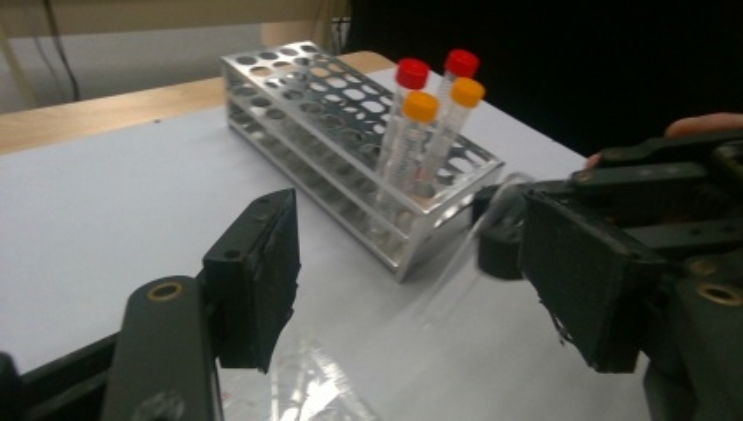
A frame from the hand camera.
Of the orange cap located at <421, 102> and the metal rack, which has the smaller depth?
It's the orange cap.
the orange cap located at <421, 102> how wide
About 19mm across.
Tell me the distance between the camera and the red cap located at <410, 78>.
It's about 236mm away.
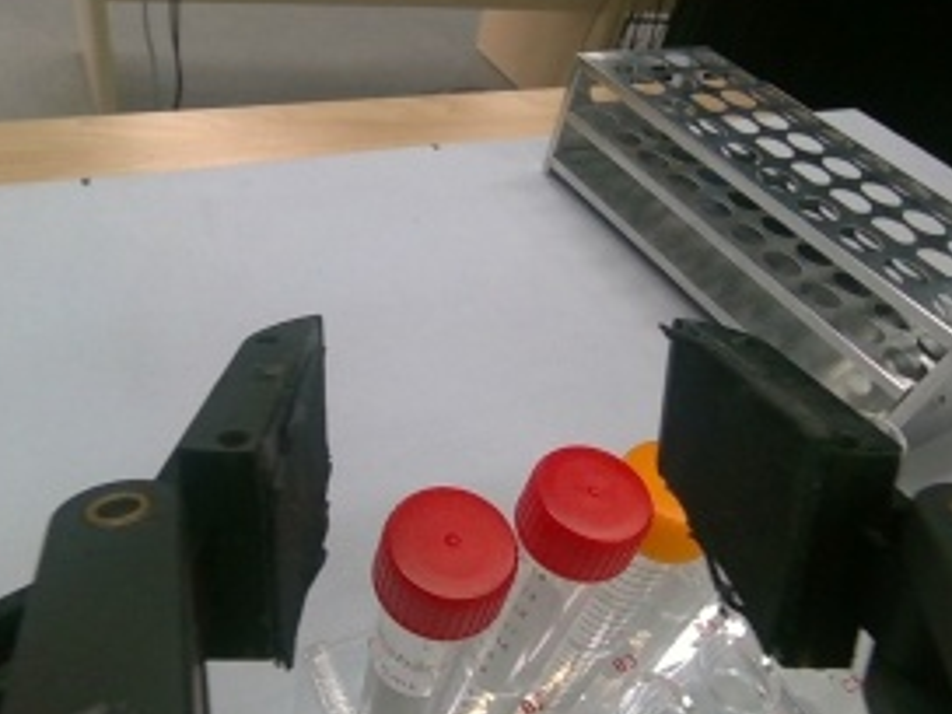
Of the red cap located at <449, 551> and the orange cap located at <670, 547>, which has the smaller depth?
It's the red cap.
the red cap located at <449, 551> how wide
About 19mm across.
